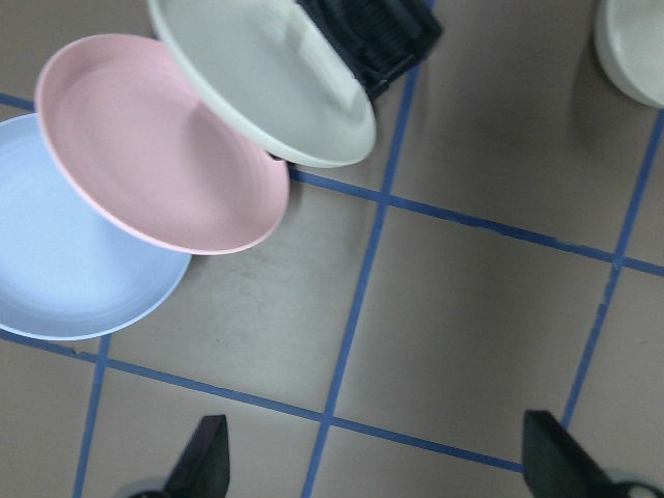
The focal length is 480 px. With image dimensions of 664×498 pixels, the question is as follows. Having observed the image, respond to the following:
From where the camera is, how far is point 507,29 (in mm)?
452

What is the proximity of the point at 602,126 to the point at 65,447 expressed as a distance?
645 millimetres

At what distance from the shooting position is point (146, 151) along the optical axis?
0.380 meters

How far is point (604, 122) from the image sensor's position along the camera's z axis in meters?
0.463

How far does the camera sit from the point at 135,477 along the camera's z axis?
52.3 cm

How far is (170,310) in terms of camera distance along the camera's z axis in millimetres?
496

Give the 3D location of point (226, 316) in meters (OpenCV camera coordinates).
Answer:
(-0.111, 0.068, 0.496)

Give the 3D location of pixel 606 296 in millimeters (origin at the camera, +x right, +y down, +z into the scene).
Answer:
(276, 46, 488)

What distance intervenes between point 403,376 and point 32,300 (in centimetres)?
35.9

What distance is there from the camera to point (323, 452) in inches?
20.31

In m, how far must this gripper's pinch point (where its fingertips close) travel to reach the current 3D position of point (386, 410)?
0.368

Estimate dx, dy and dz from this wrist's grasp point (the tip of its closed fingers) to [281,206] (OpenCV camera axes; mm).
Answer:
(-59, -96, 259)

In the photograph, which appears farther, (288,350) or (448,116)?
(288,350)

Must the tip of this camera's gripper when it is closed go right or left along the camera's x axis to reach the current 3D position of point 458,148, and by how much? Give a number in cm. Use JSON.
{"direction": "right", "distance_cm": 10.8}

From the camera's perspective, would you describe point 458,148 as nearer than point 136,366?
Yes

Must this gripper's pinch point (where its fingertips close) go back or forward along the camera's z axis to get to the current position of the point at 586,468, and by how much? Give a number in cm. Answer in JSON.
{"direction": "back", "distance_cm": 4.7}

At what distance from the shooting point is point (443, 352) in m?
0.498

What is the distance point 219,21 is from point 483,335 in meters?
0.379

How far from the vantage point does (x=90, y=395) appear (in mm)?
510

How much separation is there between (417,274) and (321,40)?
0.240 m

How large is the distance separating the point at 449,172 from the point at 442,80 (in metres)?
0.088

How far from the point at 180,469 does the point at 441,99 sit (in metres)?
0.423

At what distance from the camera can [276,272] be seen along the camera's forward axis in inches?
19.24

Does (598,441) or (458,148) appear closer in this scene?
(458,148)

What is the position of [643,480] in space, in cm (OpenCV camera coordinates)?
(33.4, 24.8, 51.6)
